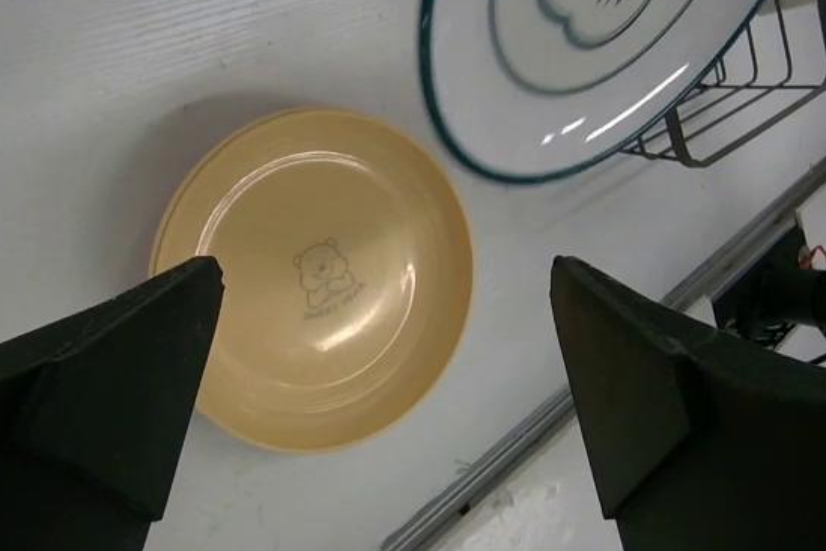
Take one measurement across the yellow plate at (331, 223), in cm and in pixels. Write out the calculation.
True span ≈ 19.7 cm
Edge pixels: (264, 121), (373, 432)
Apparent span = √((373 - 264)² + (432 - 121)²) = 330 px
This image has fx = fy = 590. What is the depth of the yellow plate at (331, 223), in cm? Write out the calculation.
Depth = focal length × true span / apparent span = 590 × 19.7 / 330 = 35.2 cm
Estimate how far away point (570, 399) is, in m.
0.511
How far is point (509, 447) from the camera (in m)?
0.475
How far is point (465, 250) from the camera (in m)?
0.391
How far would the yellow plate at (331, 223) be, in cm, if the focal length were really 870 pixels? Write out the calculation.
Depth = focal length × true span / apparent span = 870 × 19.7 / 330 = 51.9 cm
